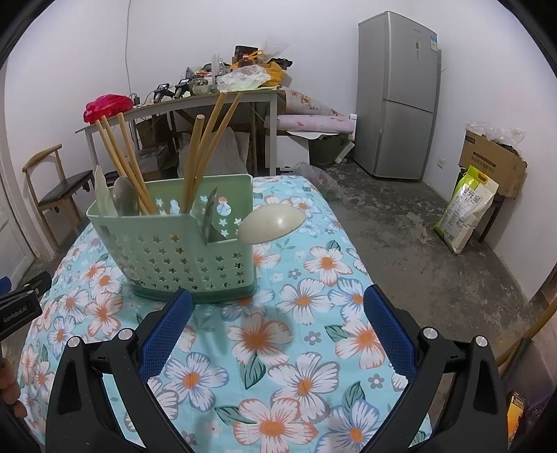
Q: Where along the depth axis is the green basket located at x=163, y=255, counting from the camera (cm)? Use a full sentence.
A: The estimated depth of the green basket located at x=163, y=255 from the camera is 19.6 centimetres.
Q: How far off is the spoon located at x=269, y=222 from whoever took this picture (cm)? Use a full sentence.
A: The camera sees the spoon located at x=269, y=222 at a depth of 15.7 centimetres.
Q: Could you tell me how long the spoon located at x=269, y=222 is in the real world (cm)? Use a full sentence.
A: The longest visible dimension of the spoon located at x=269, y=222 is 5.3 centimetres.
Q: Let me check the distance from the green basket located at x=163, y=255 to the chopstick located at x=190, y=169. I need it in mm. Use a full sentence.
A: In the real scene, the green basket located at x=163, y=255 and the chopstick located at x=190, y=169 are separated by 92 millimetres, point to point.
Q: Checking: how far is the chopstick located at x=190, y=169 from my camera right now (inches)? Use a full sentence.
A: The chopstick located at x=190, y=169 sits 7.8 inches from the camera.
